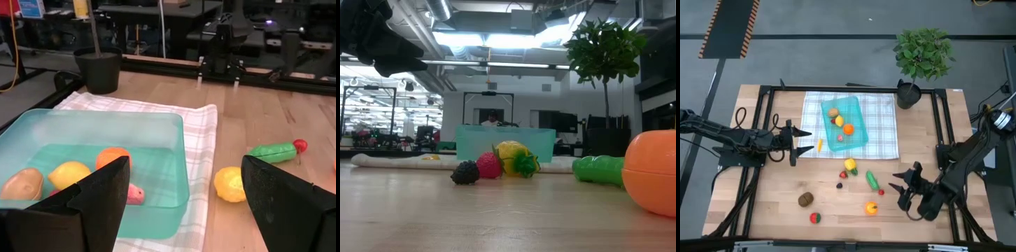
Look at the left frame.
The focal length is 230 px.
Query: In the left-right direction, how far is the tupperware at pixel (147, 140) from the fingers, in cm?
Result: 4.0cm left
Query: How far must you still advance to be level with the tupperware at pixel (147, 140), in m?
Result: ~0.271m
